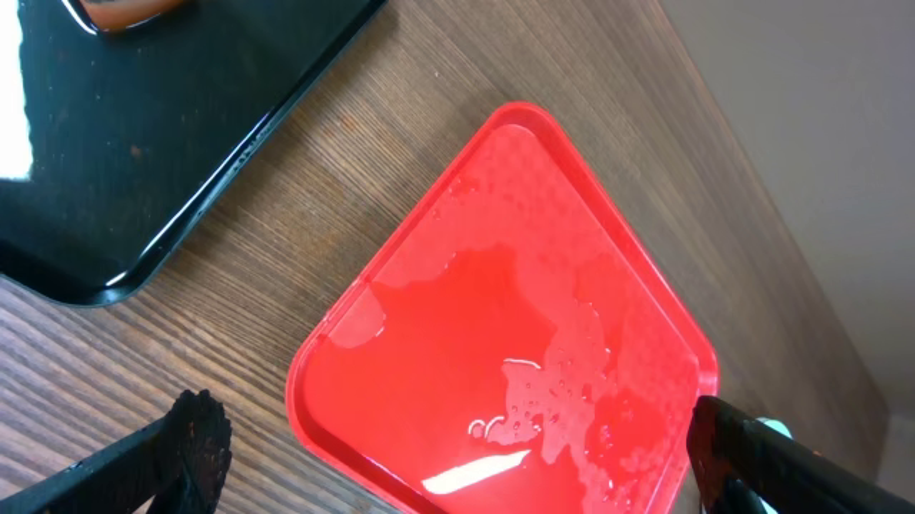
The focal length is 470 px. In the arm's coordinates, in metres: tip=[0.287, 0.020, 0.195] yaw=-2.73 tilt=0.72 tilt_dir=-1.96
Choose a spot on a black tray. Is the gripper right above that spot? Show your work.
Black tray: pixel (143, 156)
Going straight down, the gripper lands at: (265, 321)
Offset right in the image ≈ -0.062 m
Offset up in the image ≈ 0.088 m
Image right, in the arm's axes = (cos(yaw), sin(yaw)) = (cos(-2.73), sin(-2.73)) = (-0.916, -0.400)
Image up, in the arm's axes = (-sin(yaw), cos(yaw)) = (0.400, -0.916)
Move = offset right × image right + offset up × image up = -0.062 × (-0.916, -0.400) + 0.088 × (0.400, -0.916) = (0.092, -0.056) m
Goal = tip + move = (0.287, 0.020) + (0.092, -0.056) = (0.379, -0.036) m
Distance to move = √(0.092² + (-0.056)²) = 0.108 m
Lined up (within 0.02 m)? 0.108 ≥ 0.02, so no
